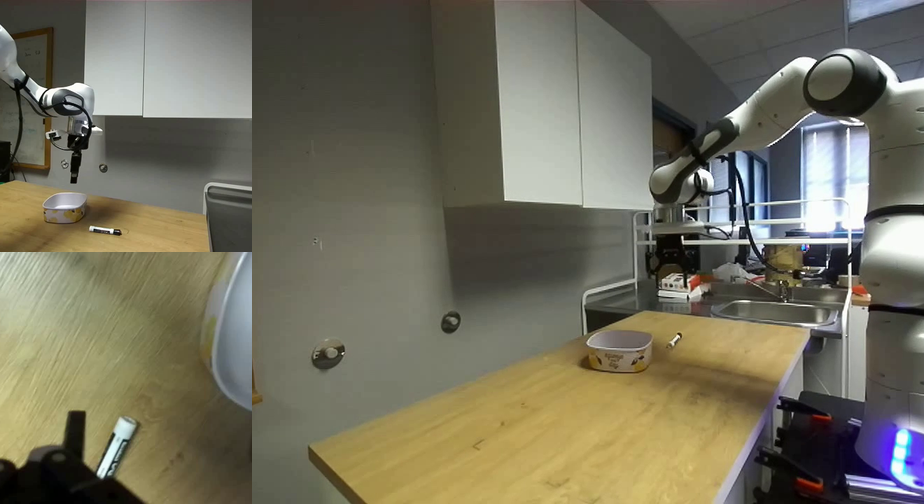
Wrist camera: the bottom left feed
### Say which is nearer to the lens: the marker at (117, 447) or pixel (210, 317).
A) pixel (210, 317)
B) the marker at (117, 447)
A

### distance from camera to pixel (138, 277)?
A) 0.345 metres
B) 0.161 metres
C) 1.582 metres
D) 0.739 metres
A

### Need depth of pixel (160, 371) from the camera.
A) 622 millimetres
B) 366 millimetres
B

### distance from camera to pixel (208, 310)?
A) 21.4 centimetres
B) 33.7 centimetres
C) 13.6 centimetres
B

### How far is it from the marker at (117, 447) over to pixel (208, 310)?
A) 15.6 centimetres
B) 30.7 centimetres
A

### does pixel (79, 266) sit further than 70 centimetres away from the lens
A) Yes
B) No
B

